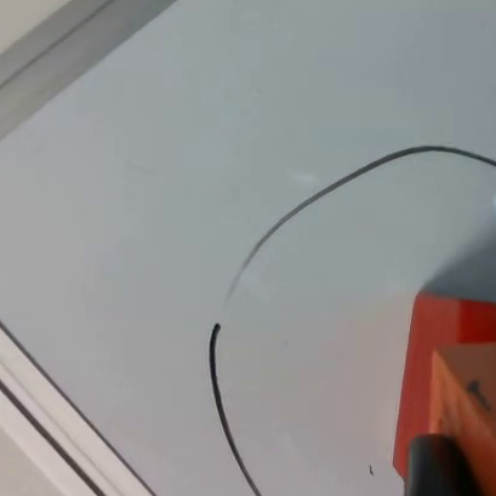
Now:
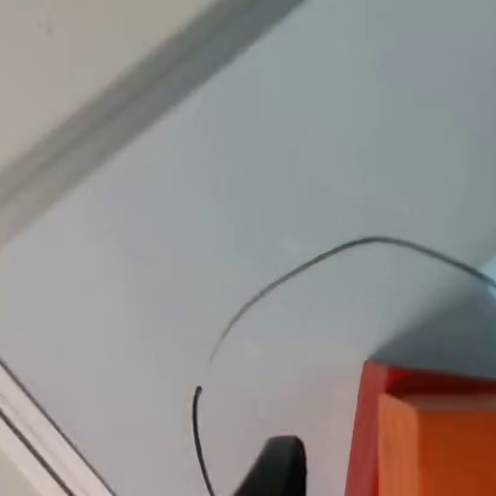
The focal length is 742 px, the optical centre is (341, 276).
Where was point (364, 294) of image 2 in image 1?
[413, 213]
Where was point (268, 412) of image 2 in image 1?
[300, 357]
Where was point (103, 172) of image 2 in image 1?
[90, 64]
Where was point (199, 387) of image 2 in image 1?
[217, 325]
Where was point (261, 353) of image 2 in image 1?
[290, 286]
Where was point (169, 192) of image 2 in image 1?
[172, 88]
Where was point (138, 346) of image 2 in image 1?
[142, 279]
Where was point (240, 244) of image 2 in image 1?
[262, 153]
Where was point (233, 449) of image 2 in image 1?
[259, 400]
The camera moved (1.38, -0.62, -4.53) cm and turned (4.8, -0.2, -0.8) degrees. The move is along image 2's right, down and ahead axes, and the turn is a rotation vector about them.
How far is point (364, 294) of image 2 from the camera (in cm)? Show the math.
Same point in image 1: (413, 213)
Lens distortion: small
With the camera's turn undone = (413, 213) rotated by (-4.8, 0.2, 0.8) degrees = (416, 276)
Shift in x = 416 - 364 = 52 px
Pixels from centre = 416 - 341 = 75 px
Depth = (focal length * move right - pixels from centre * move ahead) / shift = (742 * 1.38 - 75 * (-4.53)) / 52 = (1023.96 - (-339.75)) / 52 = 1363.71 / 52 = 26.2 cm
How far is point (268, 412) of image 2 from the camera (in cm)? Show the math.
Same point in image 1: (300, 357)
Lens distortion: small
With the camera's turn undone = (300, 357) rotated by (-4.8, 0.2, 0.8) degrees = (301, 420)
Shift in x = 301 - 268 = 33 px
Pixels from centre = 301 - 341 = -40 px
Depth = (focal length * move right - pixels from centre * move ahead) / shift = (742 * 1.38 - (-40) * (-4.53)) / 33 = (1023.96 - 181.2) / 33 = 842.76 / 33 = 25.5 cm
